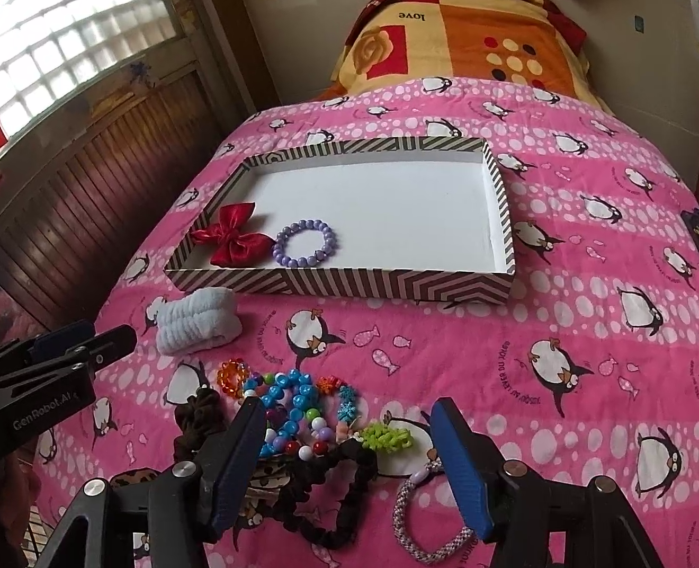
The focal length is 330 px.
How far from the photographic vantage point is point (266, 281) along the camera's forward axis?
0.908 ft

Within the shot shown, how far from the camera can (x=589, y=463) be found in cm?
14.4

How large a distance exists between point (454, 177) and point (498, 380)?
24.9 cm

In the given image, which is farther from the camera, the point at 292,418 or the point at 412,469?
the point at 292,418

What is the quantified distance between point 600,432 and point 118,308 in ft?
1.67

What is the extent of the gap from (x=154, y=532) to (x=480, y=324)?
0.23 metres

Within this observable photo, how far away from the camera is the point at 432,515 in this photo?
0.15 meters

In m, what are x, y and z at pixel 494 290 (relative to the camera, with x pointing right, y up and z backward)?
(0.107, -0.003, -0.225)

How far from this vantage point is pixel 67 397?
0.10 m

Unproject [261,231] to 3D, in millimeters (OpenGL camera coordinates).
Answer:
(-99, 61, -361)

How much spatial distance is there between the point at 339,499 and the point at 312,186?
0.35 m

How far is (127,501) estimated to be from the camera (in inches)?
2.14

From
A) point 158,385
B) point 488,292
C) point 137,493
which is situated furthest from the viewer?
point 158,385

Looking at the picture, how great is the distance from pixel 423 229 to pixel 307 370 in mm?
172

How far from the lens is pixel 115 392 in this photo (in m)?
0.26

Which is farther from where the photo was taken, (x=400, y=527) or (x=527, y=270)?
(x=527, y=270)

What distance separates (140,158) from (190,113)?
184 mm

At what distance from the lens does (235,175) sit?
1.371 feet

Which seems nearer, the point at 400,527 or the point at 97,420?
the point at 400,527

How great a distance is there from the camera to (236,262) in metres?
0.32

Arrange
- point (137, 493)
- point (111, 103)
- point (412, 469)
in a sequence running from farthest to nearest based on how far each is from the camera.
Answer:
point (111, 103), point (412, 469), point (137, 493)

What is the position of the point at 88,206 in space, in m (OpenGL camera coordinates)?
(-0.447, 0.150, -0.421)

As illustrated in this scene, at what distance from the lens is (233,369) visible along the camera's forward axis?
0.809 ft
